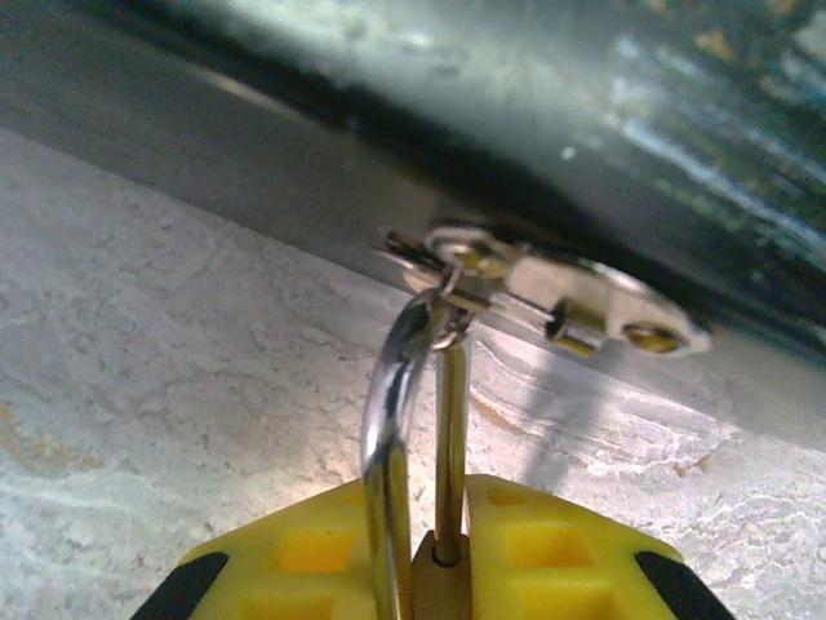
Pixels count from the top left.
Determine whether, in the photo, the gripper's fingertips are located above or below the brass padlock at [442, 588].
above
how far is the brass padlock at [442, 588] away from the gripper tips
1.7 centimetres
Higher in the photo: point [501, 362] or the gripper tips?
point [501, 362]
